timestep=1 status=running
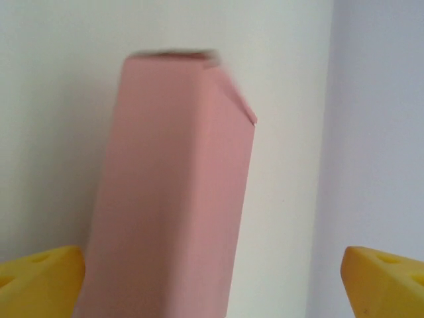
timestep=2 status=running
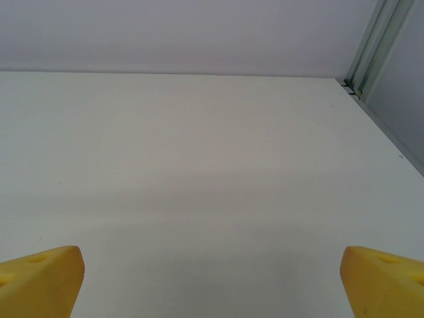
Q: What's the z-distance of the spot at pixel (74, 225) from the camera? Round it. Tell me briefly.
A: I'd say 0.20 metres.
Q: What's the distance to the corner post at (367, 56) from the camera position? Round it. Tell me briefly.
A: About 0.44 metres.
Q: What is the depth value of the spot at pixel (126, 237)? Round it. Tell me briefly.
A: I'd say 0.20 metres.
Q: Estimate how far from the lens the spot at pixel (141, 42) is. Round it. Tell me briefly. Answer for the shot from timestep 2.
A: Around 0.42 metres.
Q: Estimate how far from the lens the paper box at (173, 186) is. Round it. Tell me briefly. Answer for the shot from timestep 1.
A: Estimated at 0.08 metres.
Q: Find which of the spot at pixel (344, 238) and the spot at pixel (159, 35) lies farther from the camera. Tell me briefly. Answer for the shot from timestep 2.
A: That would be the spot at pixel (159, 35).
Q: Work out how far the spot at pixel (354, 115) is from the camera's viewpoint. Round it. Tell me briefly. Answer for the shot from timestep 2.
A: About 0.35 metres.
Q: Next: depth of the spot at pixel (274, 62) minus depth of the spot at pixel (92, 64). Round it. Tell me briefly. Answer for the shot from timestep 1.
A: My estimate is 0.16 metres.
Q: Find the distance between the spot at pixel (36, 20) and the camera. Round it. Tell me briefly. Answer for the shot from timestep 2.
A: Looks like 0.39 metres.
